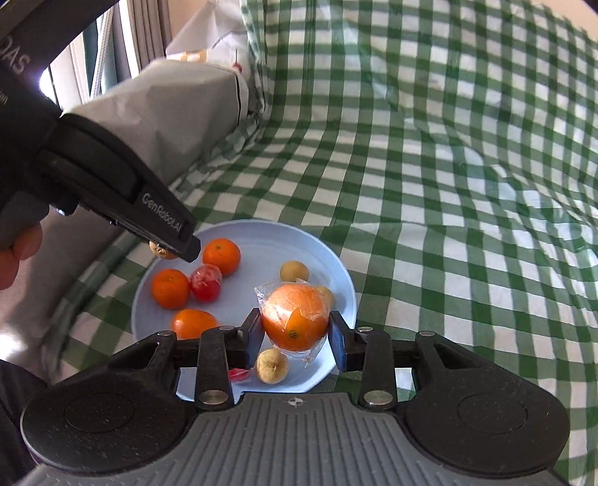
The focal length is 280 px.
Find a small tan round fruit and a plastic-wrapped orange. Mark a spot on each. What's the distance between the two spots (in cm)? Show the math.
Small tan round fruit: pixel (293, 270), depth ≈ 25.8 cm
Plastic-wrapped orange: pixel (295, 311), depth ≈ 12.3 cm
Offset in the image plane ≈ 0.9 cm
Depth offset = 25.8 - 12.3 = 13.5 cm
Distance = √(offset in the image plane² + depth offset²) = √(0.9² + 13.5²) = 13.5 cm
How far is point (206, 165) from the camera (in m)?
0.415
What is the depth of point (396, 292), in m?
0.265
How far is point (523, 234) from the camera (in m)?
0.316
